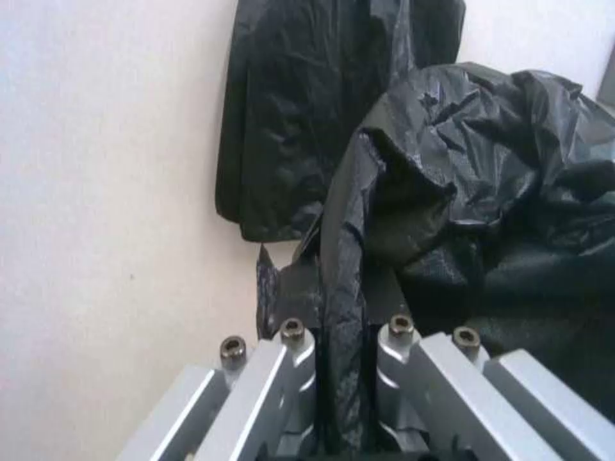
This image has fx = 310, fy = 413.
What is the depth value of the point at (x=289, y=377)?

About 8.8 centimeters.

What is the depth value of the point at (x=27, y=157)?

About 35.2 centimeters.

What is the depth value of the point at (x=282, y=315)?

About 10.8 centimeters.

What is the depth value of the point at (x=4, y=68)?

About 32.5 centimeters.

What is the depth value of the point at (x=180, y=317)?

About 45.6 centimeters.

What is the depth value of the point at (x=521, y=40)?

About 48.0 centimeters.

